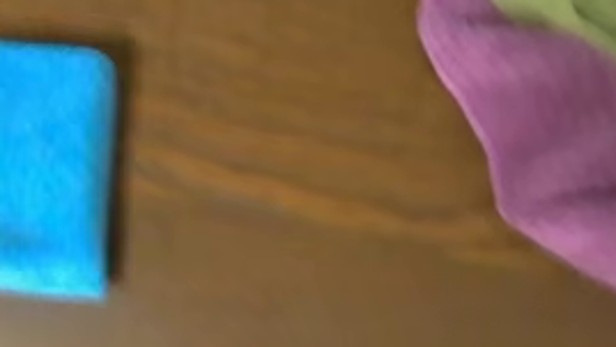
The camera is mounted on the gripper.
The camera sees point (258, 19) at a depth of 41.0 centimetres.
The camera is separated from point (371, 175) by 40.6 centimetres.
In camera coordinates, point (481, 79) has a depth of 40.4 centimetres.
